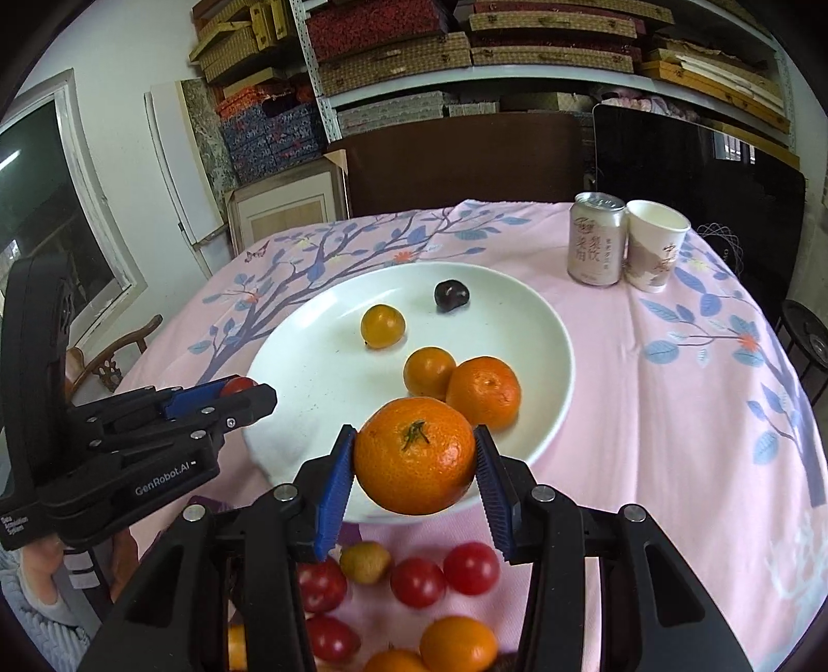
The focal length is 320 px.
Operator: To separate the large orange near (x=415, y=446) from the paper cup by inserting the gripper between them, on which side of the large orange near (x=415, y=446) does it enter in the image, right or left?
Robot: right
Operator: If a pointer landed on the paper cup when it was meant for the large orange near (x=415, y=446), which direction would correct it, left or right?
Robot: left
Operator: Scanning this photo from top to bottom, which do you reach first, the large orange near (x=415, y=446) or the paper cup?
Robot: the paper cup
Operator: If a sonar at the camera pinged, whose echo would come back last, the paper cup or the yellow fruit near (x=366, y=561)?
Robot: the paper cup
